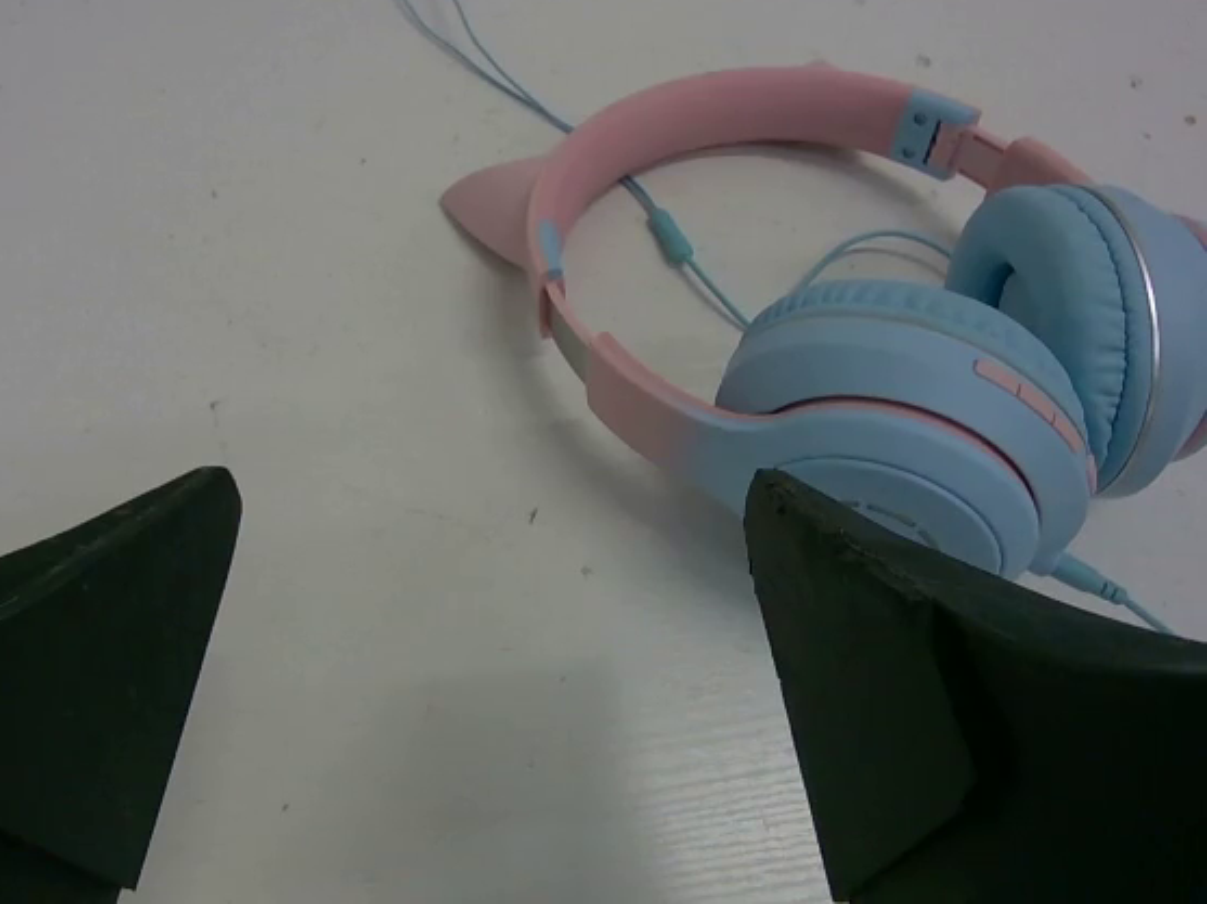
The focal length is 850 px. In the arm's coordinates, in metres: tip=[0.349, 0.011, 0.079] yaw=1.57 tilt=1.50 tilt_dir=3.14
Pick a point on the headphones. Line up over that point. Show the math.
Headphones: at (963, 410)
Going straight down, the gripper lands at: (481, 634)
Gap right in the image ≈ 0.099 m
Gap up in the image ≈ 0.020 m
Image right, in the arm's axes = (cos(yaw), sin(yaw)) = (cos(1.57), sin(1.57)) = (0.001, 1.000)
Image up, in the arm's axes = (-sin(yaw), cos(yaw)) = (-1.000, 0.001)
Move = gap right × image right + gap up × image up = 0.099 × (0.001, 1.000) + 0.020 × (-1.000, 0.001) = (-0.020, 0.099) m
New position = tip + move = (0.349, 0.011) + (-0.020, 0.099) = (0.329, 0.110) m
Length of the move = √((-0.020)² + 0.099²) = 0.101 m
Already lined up (within 0.02 m)? 0.101 ≥ 0.02, so no
